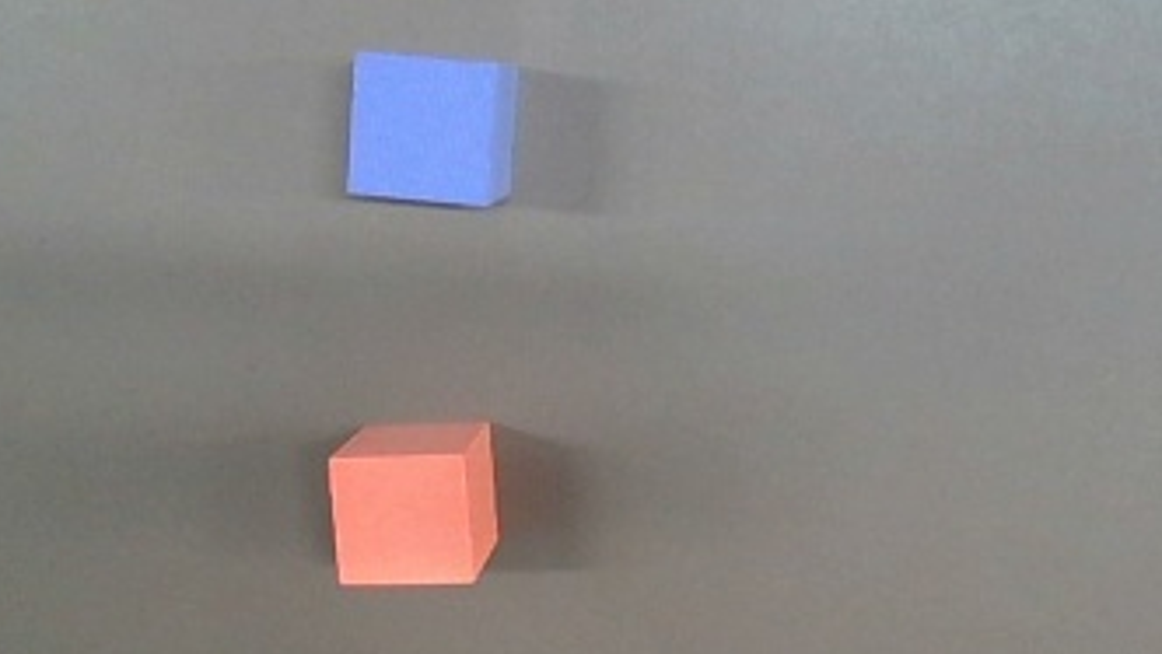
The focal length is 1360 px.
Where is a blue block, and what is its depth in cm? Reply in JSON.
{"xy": [435, 120], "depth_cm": 57.4}
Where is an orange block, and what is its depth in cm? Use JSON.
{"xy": [411, 487], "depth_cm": 60.5}
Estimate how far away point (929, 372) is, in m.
0.64
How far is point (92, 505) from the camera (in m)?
0.68
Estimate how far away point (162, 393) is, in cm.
66.5
